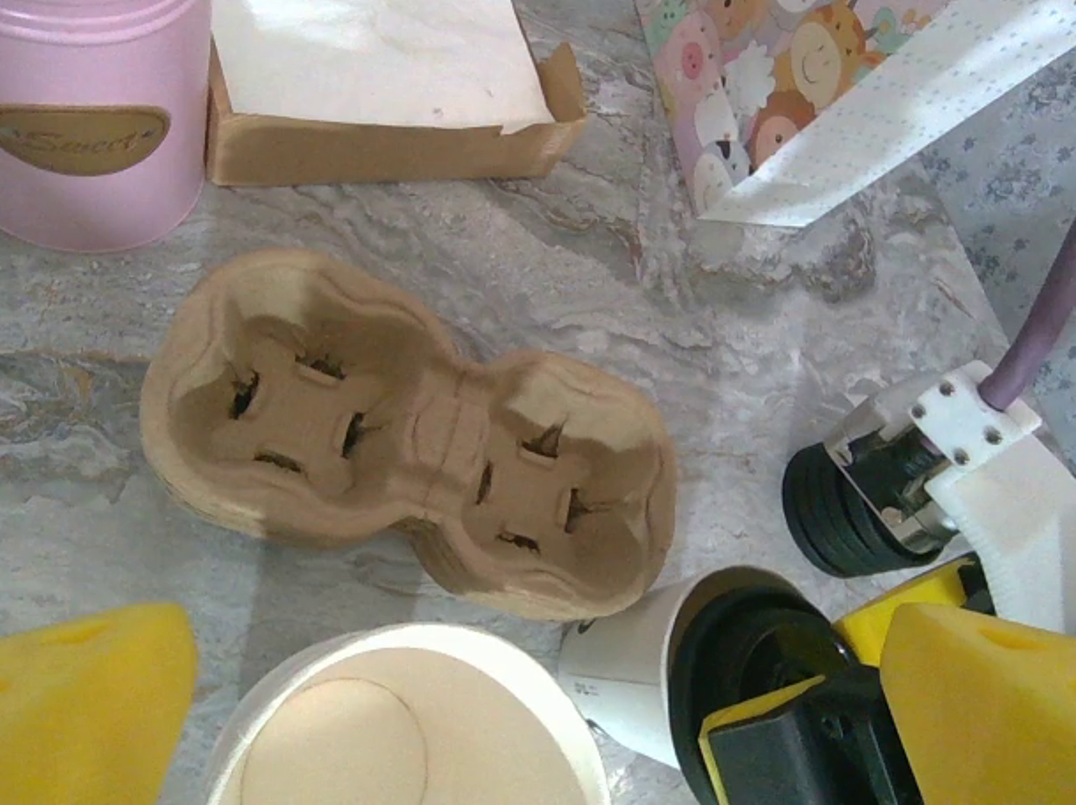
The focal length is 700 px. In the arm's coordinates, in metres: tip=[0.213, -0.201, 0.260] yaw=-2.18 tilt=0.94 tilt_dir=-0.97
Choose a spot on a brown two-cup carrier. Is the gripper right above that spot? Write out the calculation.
Brown two-cup carrier: pixel (414, 435)
Going straight down, the gripper lands at: (321, 667)
Error right in the image ≈ 0.024 m
Error up in the image ≈ 0.084 m
Image right, in the arm's axes = (cos(yaw), sin(yaw)) = (cos(-2.18), sin(-2.18)) = (-0.572, -0.820)
Image up, in the arm's axes = (-sin(yaw), cos(yaw)) = (0.820, -0.572)
Move = error right · image right + error up · image up = 0.024 · (-0.572, -0.820) + 0.084 · (0.820, -0.572) = (0.055, -0.068) m
New position = tip + move = (0.213, -0.201) + (0.055, -0.068) = (0.268, -0.269) m
Distance to move = √(0.055² + (-0.068)²) = 0.087 m
Lined up (within 0.02 m)? 0.087 ≥ 0.02, so no
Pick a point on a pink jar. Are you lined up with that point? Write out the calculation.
Pink jar: pixel (78, 117)
Going straight down, the gripper lands at: (321, 667)
Error right in the image ≈ -0.109 m
Error up in the image ≈ 0.174 m
Image right, in the arm's axes = (cos(yaw), sin(yaw)) = (cos(-2.18), sin(-2.18)) = (-0.572, -0.820)
Image up, in the arm's axes = (-sin(yaw), cos(yaw)) = (0.820, -0.572)
Move = error right · image right + error up · image up = -0.109 · (-0.572, -0.820) + 0.174 · (0.820, -0.572) = (0.205, -0.010) m
New position = tip + move = (0.213, -0.201) + (0.205, -0.010) = (0.418, -0.211) m
Distance to move = √(0.205² + (-0.010)²) = 0.205 m
Lined up (within 0.02 m)? 0.205 ≥ 0.02, so no
